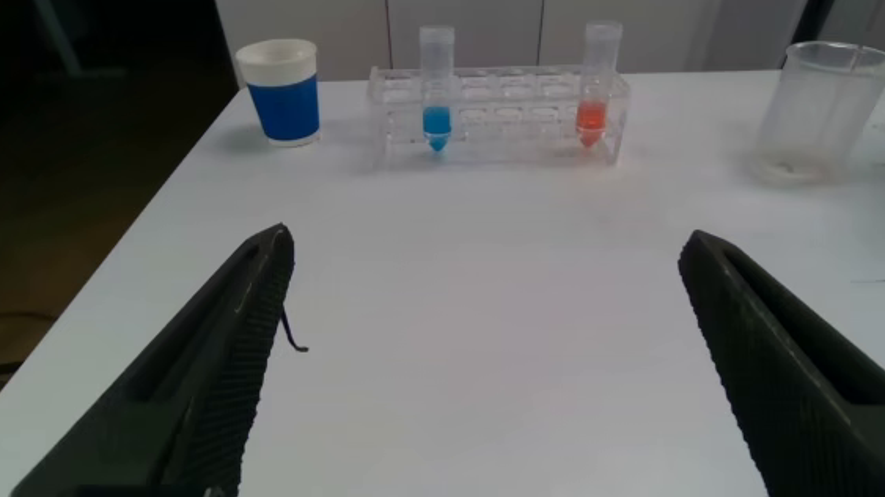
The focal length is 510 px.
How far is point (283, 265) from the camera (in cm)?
11.0
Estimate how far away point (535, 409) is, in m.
0.284
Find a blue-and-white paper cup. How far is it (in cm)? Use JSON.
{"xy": [275, 60], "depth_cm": 52.0}
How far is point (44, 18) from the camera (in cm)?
290.0
